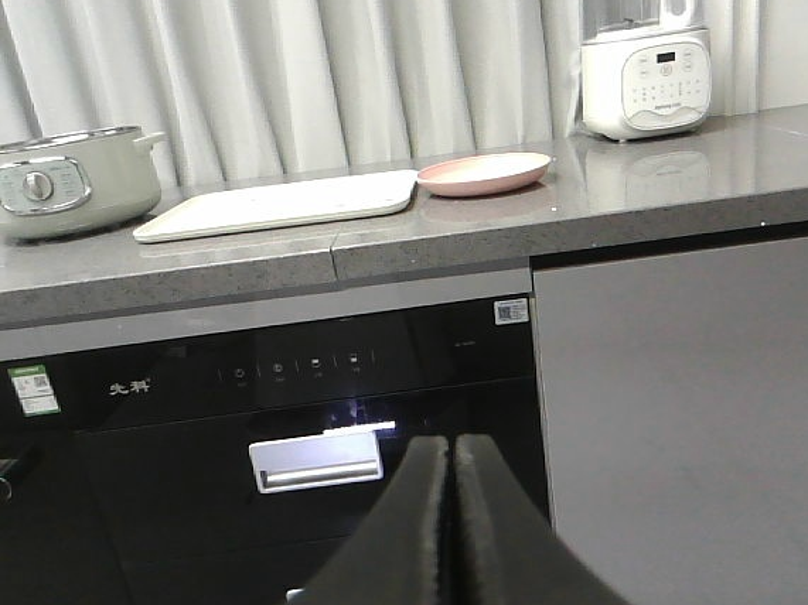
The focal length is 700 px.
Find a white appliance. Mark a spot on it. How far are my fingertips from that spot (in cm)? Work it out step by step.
Where the fingertips would meet: at (453, 488), depth ~ 12.0 cm
White appliance: at (645, 48), depth ~ 110.4 cm
Forward = object depth - fingertip depth = 110.4 - 12.0 = 98.4 cm
Right of the fingertips ~ 30.2 cm
Down from the fingertips ~ -44.8 cm
Straight-line distance = sqrt(forward**2 + right**2 + down**2) = sqrt(98.4**2 + 30.2**2 + (-44.8)**2) = 112.3 cm
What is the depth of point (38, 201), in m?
0.985
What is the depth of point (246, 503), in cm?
93.6
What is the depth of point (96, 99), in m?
1.365
